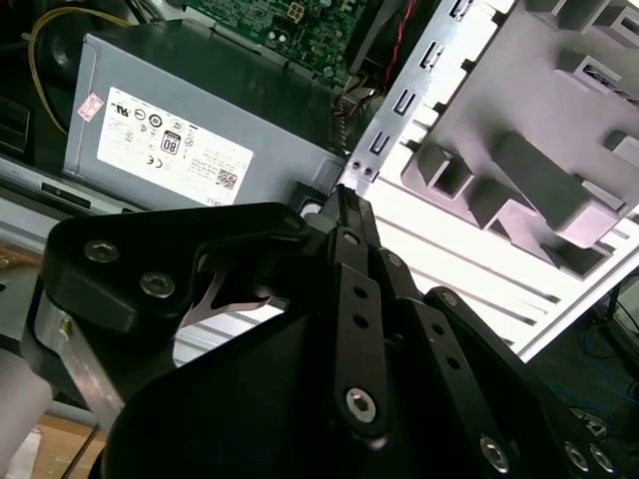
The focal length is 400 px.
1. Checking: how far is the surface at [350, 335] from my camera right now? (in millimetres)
Maybe 77 mm.
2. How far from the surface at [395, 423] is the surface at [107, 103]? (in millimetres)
It comes to 204 mm.
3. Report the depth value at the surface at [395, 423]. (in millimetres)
The depth is 72 mm.
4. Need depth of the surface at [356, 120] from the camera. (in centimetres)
It's 28.1 cm away.
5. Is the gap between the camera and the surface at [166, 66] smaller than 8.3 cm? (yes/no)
No.
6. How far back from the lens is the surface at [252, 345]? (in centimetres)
About 7.4 cm.
